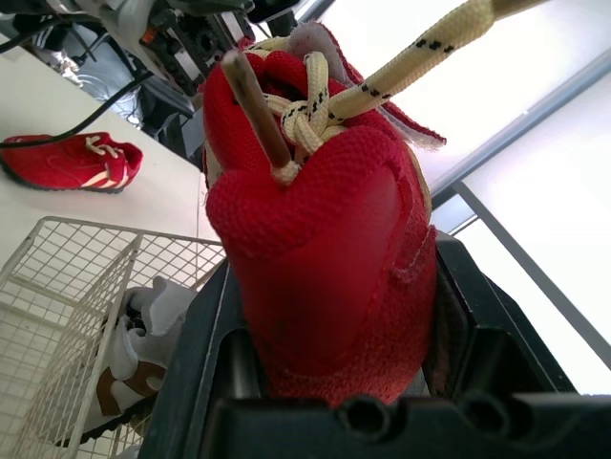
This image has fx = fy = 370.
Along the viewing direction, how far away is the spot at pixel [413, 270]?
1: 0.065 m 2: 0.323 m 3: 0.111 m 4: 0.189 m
1
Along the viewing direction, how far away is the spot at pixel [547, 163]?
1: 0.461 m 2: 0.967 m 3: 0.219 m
2
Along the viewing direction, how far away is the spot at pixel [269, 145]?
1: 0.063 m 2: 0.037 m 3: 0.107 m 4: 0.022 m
1
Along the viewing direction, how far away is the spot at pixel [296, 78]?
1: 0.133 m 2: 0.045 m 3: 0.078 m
3
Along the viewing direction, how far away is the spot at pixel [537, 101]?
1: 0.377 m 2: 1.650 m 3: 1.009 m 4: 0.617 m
3
